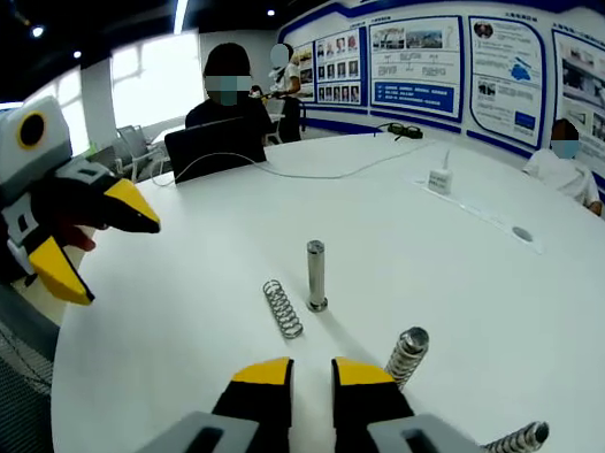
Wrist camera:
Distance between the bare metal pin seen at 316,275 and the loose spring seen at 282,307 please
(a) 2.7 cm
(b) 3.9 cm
b
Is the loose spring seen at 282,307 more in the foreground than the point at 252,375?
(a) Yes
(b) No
b
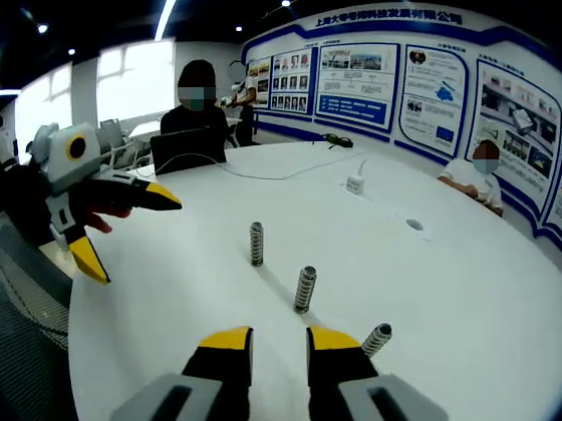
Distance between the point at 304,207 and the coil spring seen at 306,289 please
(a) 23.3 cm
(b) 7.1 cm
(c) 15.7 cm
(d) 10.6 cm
a
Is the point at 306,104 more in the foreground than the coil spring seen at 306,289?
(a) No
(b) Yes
a
